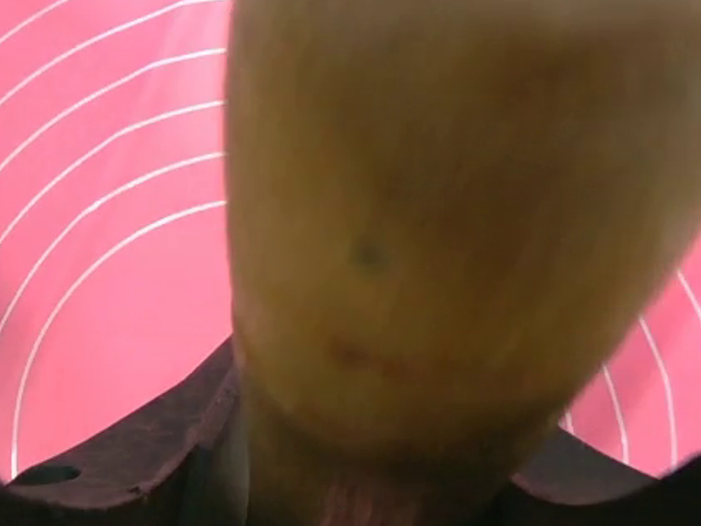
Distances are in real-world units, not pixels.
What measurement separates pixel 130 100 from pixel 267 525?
0.108 metres

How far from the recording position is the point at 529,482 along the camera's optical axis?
70mm

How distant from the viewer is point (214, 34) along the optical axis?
0.158m

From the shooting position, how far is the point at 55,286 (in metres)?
0.172

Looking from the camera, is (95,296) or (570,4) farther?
(95,296)

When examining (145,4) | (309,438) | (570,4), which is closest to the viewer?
(570,4)

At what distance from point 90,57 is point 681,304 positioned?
0.142 meters

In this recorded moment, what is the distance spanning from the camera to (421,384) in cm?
6.6

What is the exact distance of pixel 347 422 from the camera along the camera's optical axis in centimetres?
6.9

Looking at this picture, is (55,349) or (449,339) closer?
(449,339)

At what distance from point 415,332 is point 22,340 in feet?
0.467

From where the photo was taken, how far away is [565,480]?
0.070 meters

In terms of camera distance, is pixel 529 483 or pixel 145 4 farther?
pixel 145 4

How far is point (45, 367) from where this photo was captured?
0.176m

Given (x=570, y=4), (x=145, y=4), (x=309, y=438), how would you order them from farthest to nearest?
(x=145, y=4), (x=309, y=438), (x=570, y=4)

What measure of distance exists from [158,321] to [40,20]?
0.073 meters

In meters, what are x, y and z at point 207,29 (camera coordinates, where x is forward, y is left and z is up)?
(0.158, 0.031, 0.052)

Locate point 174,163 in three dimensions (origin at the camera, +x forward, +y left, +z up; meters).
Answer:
(0.164, 0.040, 0.023)

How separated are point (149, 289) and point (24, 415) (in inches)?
1.85

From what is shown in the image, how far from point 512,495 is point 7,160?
0.148 meters

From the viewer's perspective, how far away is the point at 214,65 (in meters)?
0.159

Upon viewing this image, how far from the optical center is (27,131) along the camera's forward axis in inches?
6.56

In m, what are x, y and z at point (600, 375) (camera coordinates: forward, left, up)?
(0.160, -0.056, -0.025)
